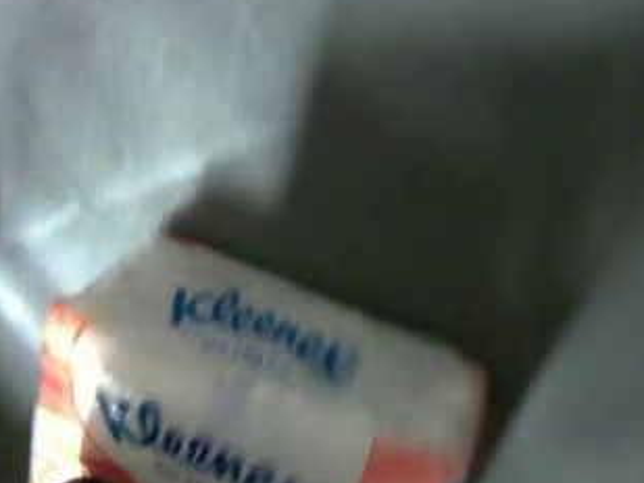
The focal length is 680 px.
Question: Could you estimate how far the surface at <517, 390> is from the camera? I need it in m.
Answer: 0.095 m

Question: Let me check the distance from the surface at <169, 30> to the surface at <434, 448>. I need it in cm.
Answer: 6.3 cm

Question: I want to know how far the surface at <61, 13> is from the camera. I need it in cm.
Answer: 9.7 cm

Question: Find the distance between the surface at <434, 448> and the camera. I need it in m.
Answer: 0.083 m

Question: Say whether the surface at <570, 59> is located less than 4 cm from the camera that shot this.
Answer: nope

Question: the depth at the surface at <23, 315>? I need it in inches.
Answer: 4.8 in

